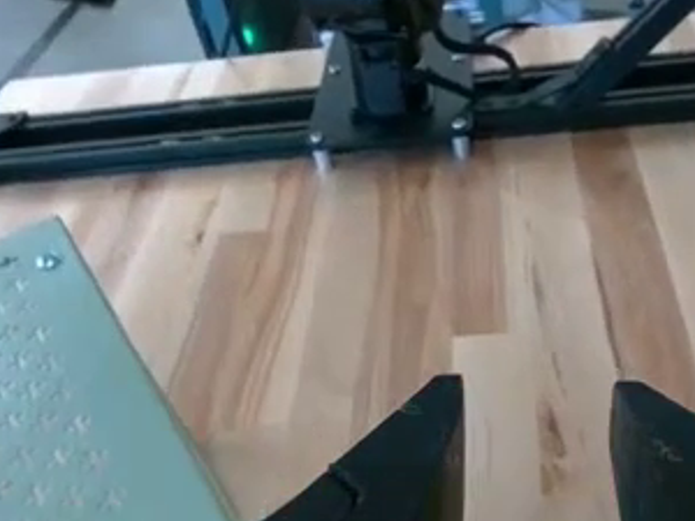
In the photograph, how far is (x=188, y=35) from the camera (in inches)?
119.74

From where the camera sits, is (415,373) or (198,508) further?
(415,373)

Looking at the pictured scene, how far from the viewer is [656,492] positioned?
8.0 cm

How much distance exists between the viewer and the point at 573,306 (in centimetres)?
42.4

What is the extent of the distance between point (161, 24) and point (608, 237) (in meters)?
2.999

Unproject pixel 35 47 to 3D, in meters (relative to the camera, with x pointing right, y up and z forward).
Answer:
(-1.177, 0.814, 3.122)

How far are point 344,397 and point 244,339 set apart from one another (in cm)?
8.2

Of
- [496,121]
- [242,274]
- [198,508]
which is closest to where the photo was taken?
[198,508]

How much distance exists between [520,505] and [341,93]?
1.256 feet

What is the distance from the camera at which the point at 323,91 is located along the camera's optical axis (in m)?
0.626

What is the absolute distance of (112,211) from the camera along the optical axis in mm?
600

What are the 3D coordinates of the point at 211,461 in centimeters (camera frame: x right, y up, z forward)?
(-6.9, -10.5, 40.0)

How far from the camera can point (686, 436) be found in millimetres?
79

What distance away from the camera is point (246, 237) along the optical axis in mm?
540

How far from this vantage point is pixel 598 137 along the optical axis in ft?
1.795

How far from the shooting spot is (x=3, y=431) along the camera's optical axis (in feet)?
0.766

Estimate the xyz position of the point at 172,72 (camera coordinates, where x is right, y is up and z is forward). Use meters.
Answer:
(-0.164, 0.180, 0.763)

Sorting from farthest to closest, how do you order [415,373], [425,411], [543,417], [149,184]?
1. [149,184]
2. [415,373]
3. [543,417]
4. [425,411]

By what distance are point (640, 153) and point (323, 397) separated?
29.2 cm

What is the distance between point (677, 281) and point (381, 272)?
184mm

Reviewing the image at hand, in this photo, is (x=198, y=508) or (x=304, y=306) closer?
(x=198, y=508)

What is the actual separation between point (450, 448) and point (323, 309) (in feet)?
1.271

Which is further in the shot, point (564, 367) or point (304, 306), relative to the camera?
point (304, 306)
